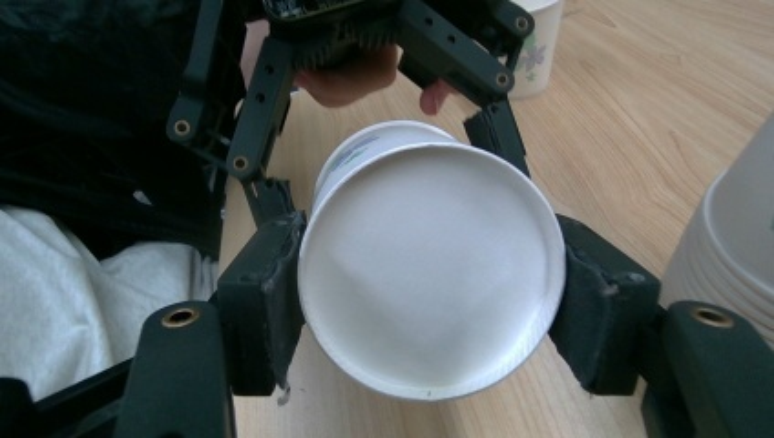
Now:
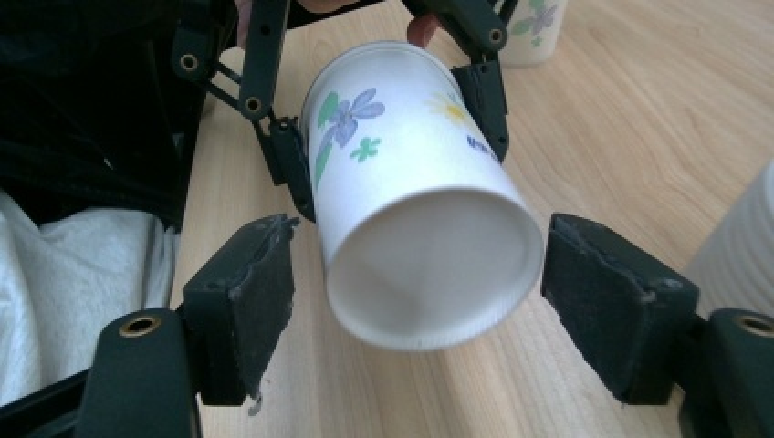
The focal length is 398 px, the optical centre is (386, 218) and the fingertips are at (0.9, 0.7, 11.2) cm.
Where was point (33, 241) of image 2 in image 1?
[98, 274]
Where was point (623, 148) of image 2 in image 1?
[613, 170]
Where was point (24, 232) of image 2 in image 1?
[90, 266]
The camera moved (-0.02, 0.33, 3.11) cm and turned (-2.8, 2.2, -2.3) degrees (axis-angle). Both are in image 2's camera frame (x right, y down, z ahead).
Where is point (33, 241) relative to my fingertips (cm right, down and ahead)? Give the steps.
In image 1: (98, 274)
Lens distortion: small
Without the rotation = (98, 274) rotated by (2.8, -2.2, 2.3) degrees = (74, 243)
Shift in x = 74 - 33 = 41 px
Pixels from centre = 74 - 386 = -312 px
Depth = (focal length * move right - pixels from centre * move ahead) / shift = (398 * (-0.02) - (-312) * 3.11) / 41 = (-7.96 - (-970.32)) / 41 = 962.36 / 41 = 23.5 cm
Right of the camera ≈ -21.0 cm
Down from the camera ≈ 1.4 cm
Offset = (right, down, depth) - fingertips = (-21.0, 1.4, 23.5) - (0.9, 0.7, 11.2) = (-21.9, 0.7, 12.3) cm
Between the fingers? no
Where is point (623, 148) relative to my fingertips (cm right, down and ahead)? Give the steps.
In image 1: (613, 170)
Lens distortion: small
Without the rotation = (613, 170) rotated by (2.8, -2.2, 2.3) degrees = (597, 160)
Shift in x = 597 - 623 = -26 px
Pixels from centre = 597 - 386 = 211 px
Depth = (focal length * move right - pixels from centre * move ahead) / shift = (398 * (-0.02) - 211 * 3.11) / (-26) = (-7.96 - 656.21) / (-26) = -664.17 / (-26) = 25.5 cm
Right of the camera = (x - centre x) * depth / focal length = (623 - 386) * 25.5 / 398 = 15.2 cm
Down from the camera = (y - centre y) * depth / focal length = (148 - 218) * 25.5 / 398 = -4.5 cm
Offset = (right, down, depth) - fingertips = (15.2, -4.5, 25.5) - (0.9, 0.7, 11.2) = (14.3, -5.2, 14.3) cm
Between the fingers? no
